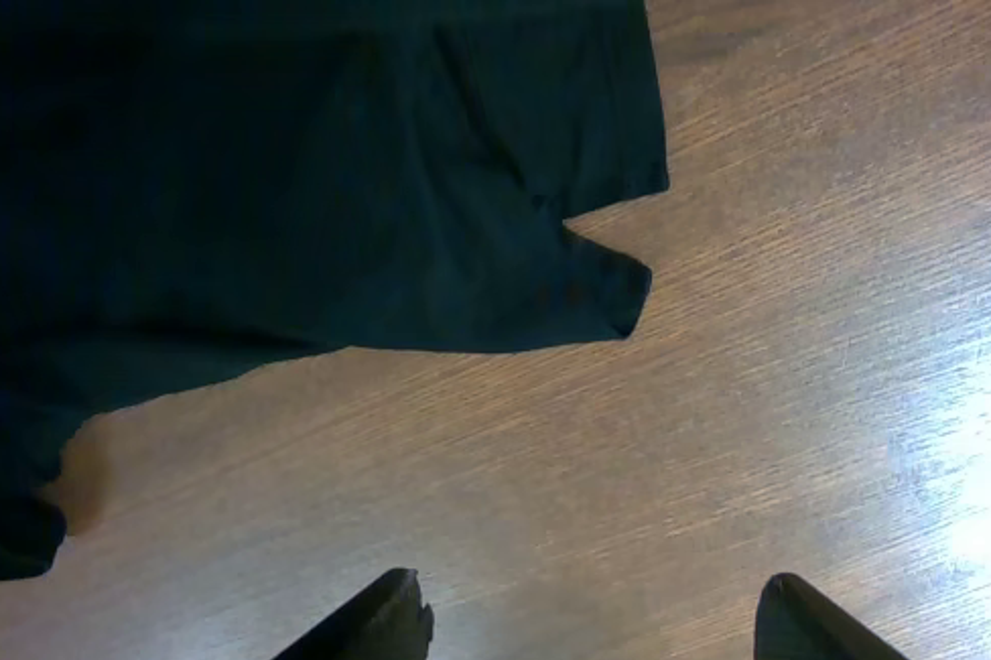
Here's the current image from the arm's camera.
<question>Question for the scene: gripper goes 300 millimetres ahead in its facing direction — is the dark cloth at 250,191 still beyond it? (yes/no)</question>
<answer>No.</answer>
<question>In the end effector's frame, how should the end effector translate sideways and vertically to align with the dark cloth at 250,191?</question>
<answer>0.150 metres to the left and 0.020 metres up.</answer>
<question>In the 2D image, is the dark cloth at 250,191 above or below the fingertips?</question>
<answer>Above.</answer>
